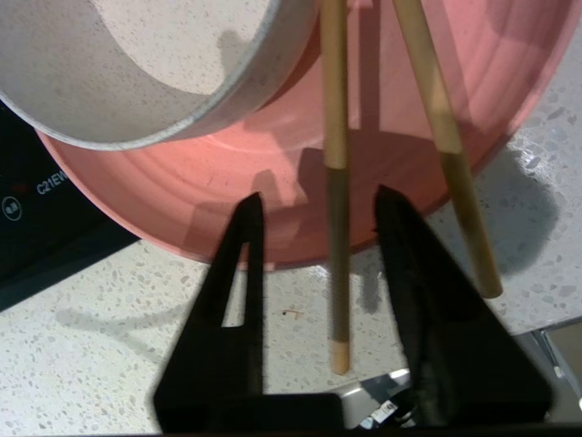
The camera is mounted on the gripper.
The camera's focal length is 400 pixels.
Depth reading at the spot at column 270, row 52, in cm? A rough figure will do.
10 centimeters.

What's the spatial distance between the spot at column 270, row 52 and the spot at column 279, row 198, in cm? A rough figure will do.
7 centimeters.

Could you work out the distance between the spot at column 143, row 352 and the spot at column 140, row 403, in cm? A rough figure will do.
3 centimeters.

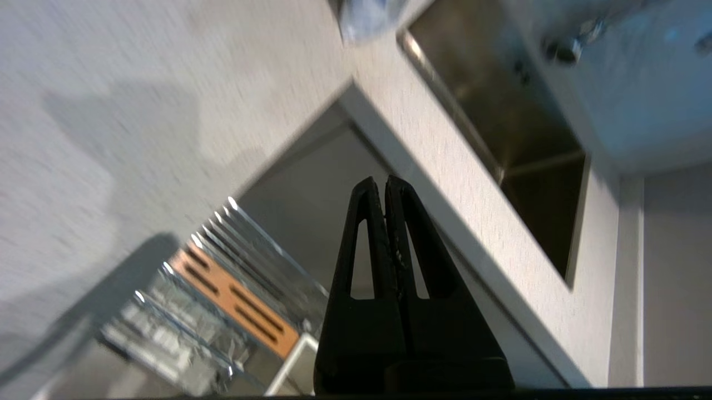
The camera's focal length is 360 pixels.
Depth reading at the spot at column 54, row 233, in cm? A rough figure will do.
21 centimeters.

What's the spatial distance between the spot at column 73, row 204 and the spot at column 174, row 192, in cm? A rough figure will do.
6 centimeters.

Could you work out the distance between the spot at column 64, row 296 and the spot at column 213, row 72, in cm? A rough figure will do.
18 centimeters.

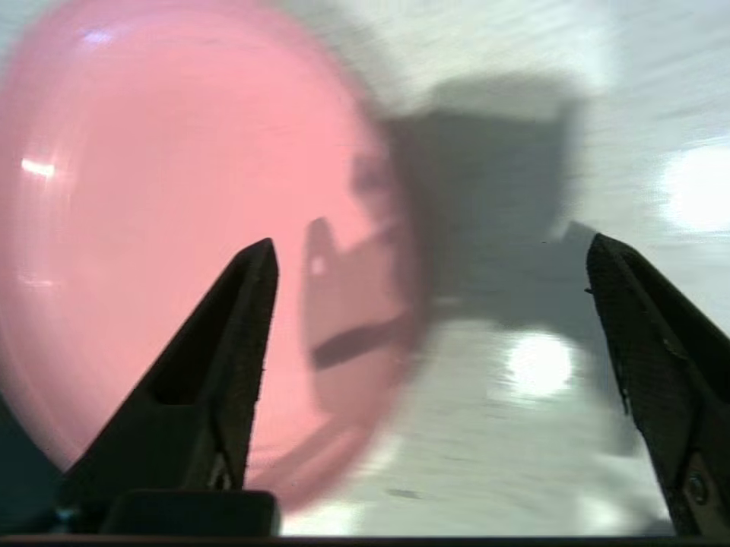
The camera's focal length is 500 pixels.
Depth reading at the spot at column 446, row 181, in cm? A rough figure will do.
16 centimeters.

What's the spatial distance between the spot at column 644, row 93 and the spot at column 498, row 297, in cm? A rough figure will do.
8 centimeters.

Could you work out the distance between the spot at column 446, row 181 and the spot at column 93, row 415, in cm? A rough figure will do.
21 centimeters.

